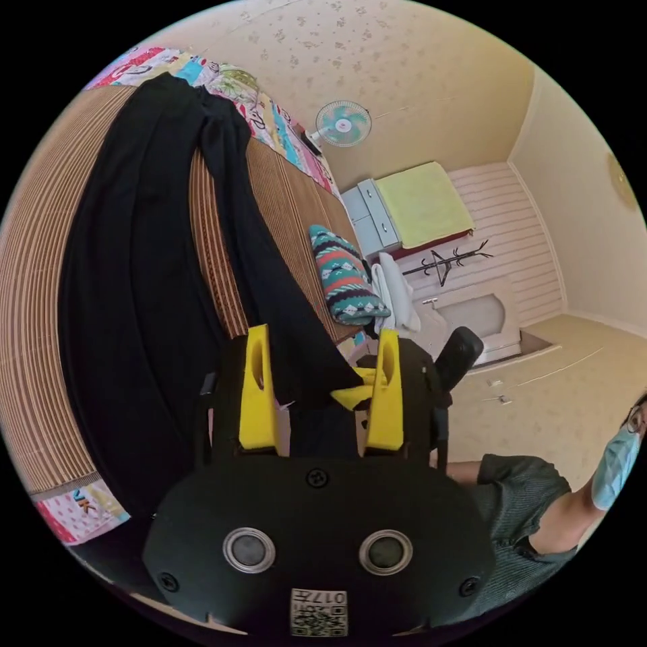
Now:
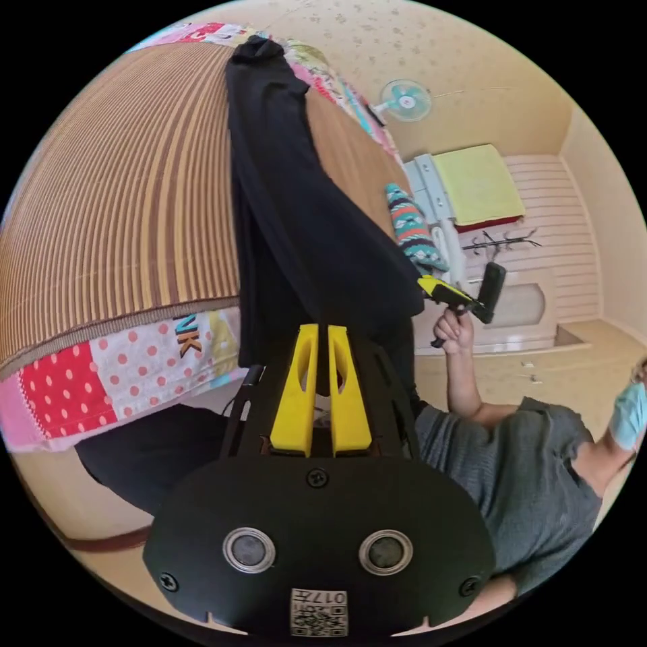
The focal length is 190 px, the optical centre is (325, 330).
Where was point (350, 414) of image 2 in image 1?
moved
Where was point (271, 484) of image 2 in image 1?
on the gripper
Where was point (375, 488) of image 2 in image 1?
on the gripper
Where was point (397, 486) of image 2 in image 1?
on the gripper
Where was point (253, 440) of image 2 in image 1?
on the gripper
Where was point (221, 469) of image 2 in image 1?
on the gripper
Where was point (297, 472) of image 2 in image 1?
on the gripper
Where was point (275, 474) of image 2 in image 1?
on the gripper
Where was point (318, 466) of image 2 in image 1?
on the gripper
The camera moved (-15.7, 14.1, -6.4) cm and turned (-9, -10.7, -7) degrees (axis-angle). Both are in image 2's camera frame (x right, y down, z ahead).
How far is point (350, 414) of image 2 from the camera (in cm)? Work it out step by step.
In image 1: it moved, so can't triangulate
Depth ≈ 7.1 cm
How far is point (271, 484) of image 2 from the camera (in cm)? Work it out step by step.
In image 1: it moves with the camera, so can't triangulate
Depth ≈ 4.3 cm
